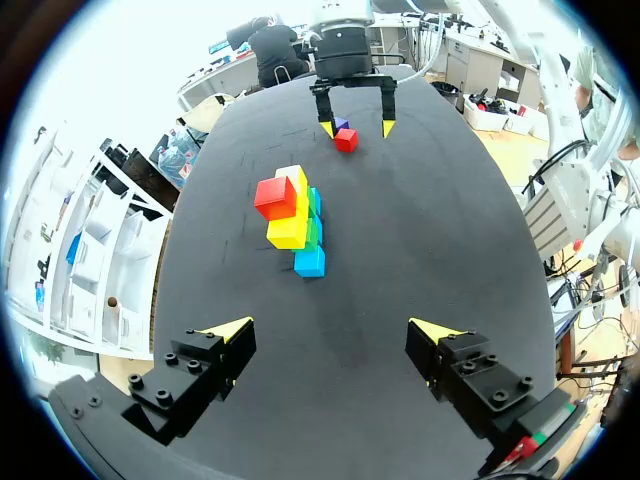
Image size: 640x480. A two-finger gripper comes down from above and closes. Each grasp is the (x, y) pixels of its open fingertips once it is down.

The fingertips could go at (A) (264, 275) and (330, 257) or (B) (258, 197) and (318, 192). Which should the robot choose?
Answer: B

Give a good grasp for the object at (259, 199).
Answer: [[250, 229], [321, 184]]

